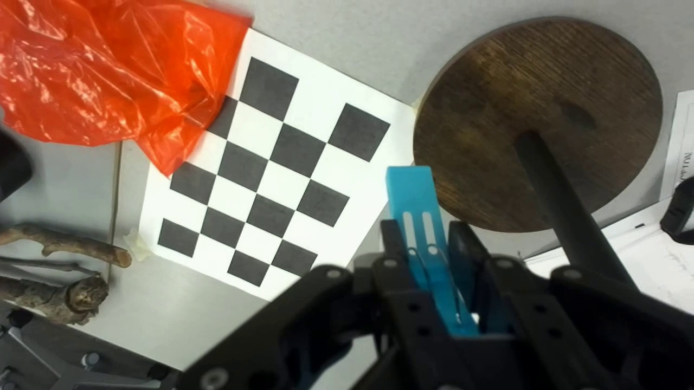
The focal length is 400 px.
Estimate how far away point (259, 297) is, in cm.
45.8
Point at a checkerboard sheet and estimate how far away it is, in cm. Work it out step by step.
Location: (304, 152)
Endpoints: (200, 139), (372, 224)
Apparent span = sqrt((372 - 200)^2 + (224 - 139)^2) = 192 px
True span: about 17.4 cm
Distance = focal length * true span / apparent span = 400 * 17.4 / 192 = 36.2 cm
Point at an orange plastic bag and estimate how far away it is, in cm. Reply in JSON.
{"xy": [109, 70], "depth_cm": 30.8}
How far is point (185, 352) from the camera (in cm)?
54.9
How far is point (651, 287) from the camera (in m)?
0.357
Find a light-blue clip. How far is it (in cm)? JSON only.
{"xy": [412, 189], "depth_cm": 18.9}
